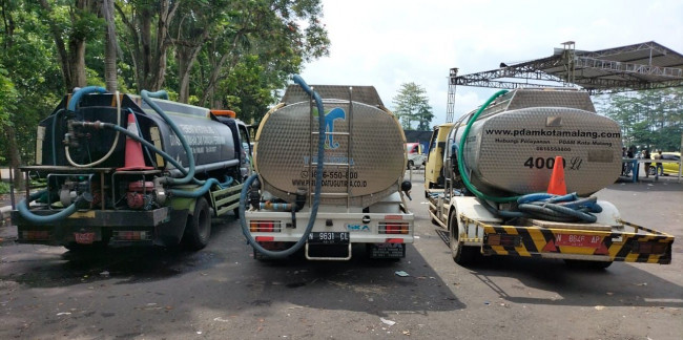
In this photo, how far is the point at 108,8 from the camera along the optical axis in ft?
34.1

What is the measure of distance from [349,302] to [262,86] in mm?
27881

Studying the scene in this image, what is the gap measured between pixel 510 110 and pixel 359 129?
2226 mm

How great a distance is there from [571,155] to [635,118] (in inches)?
2845

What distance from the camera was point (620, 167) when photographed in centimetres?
595

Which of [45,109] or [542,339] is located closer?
[542,339]

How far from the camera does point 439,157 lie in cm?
1007

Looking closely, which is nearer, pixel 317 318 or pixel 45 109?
pixel 317 318

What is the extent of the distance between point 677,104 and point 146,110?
71681mm

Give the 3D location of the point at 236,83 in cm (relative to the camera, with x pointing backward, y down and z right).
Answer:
(-2525, -498, -601)

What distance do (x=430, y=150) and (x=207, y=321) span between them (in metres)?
7.69

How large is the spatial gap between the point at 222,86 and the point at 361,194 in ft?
71.2

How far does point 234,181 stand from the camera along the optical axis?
10.1 m

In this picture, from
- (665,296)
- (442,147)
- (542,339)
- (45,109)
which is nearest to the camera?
(542,339)

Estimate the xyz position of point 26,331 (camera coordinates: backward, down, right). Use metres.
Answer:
(-4.05, 1.49, -2.90)

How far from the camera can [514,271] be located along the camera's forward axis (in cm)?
632

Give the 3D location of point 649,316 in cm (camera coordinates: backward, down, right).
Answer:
(-463, 155, 325)

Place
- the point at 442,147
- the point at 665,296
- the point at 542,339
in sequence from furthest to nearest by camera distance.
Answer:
the point at 442,147 > the point at 665,296 > the point at 542,339

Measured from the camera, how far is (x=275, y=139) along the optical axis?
5562mm

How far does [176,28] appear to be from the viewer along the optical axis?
1652 centimetres

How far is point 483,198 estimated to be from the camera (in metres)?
6.49

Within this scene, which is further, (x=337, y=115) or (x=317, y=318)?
(x=337, y=115)

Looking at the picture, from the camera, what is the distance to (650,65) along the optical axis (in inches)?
893
